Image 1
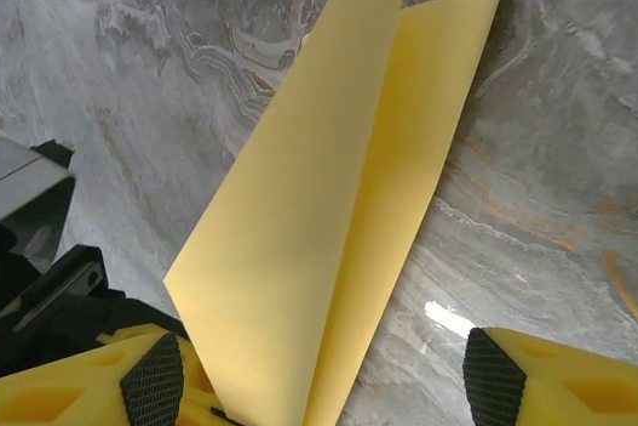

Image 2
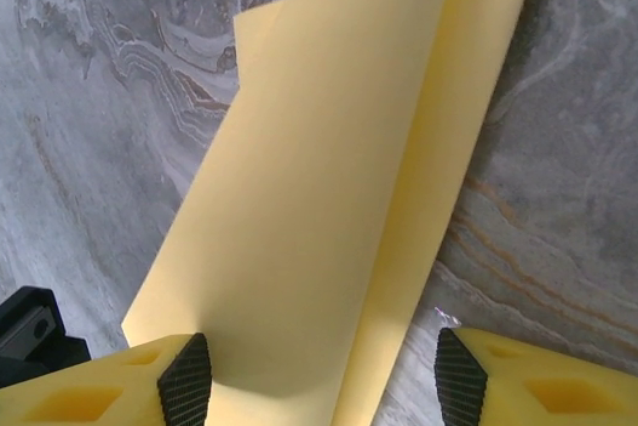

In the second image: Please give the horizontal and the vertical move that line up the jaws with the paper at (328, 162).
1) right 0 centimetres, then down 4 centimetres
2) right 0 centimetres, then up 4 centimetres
2
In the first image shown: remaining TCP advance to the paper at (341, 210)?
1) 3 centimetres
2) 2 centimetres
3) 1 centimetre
1
